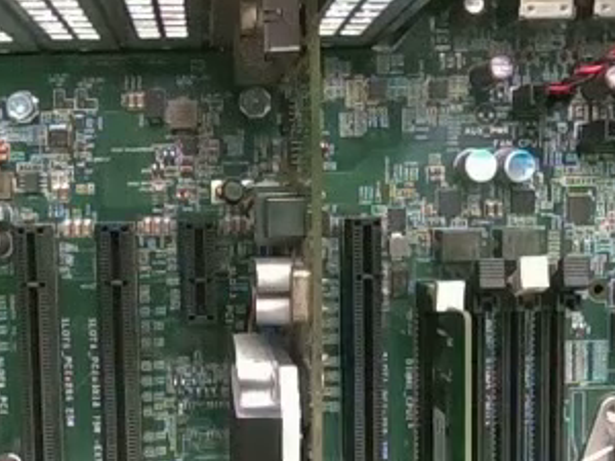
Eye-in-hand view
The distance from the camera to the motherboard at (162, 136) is 0.202 metres.
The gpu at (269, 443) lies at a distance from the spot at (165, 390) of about 0.083 metres.
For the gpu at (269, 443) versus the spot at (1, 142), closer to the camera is the gpu at (269, 443).
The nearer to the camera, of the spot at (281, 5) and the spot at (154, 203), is the spot at (281, 5).
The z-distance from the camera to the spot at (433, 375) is 0.209 metres.
